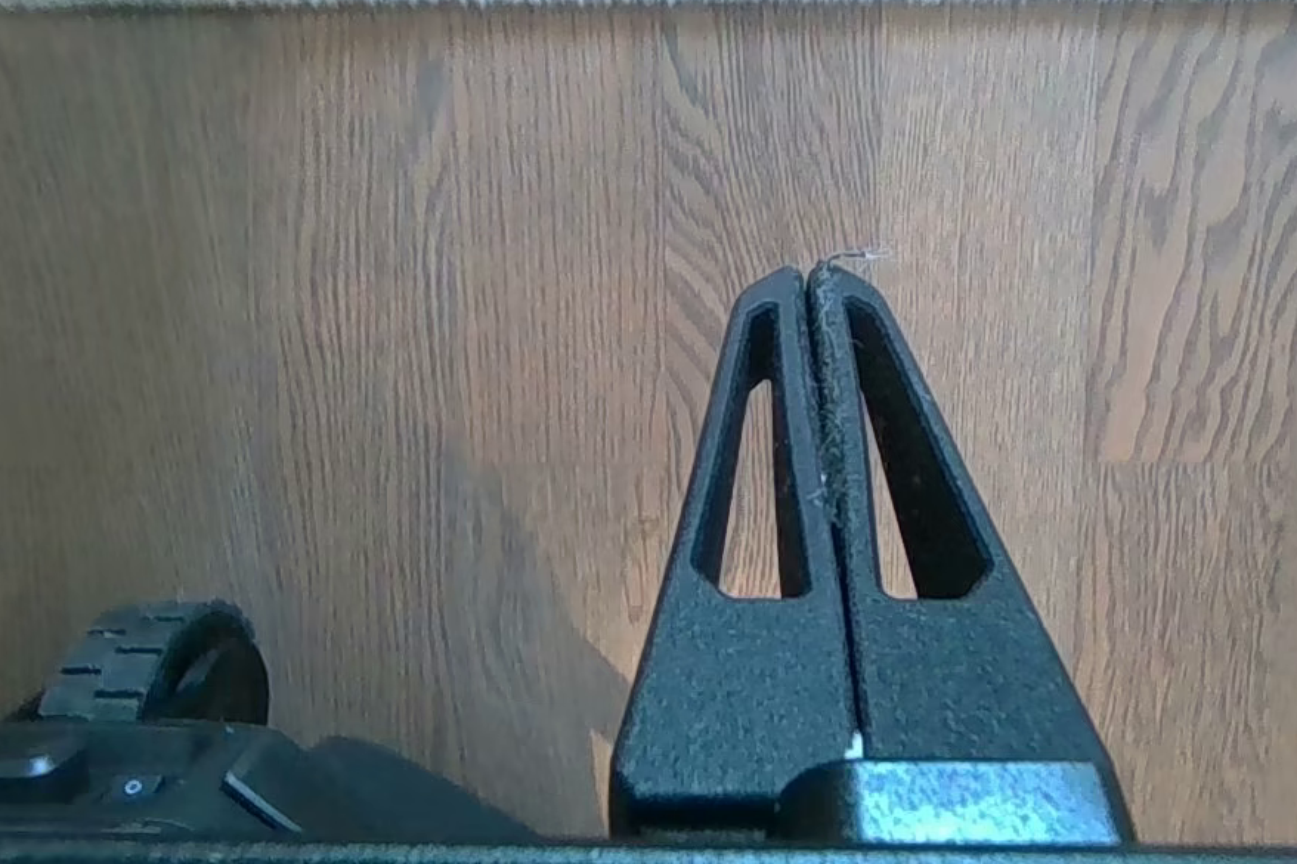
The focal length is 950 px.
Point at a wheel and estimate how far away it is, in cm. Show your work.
Pixel: (166, 662)
Edges: (66, 658), (263, 663)
Apparent size = √((263 - 66)² + (663 - 658)²) = 197 px
True size ≈ 10.3 cm
Depth = focal length × true size / apparent size = 950 × 10.3 / 197 = 49.7 cm
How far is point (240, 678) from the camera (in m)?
0.546
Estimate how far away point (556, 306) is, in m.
0.562
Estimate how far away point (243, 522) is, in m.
0.583
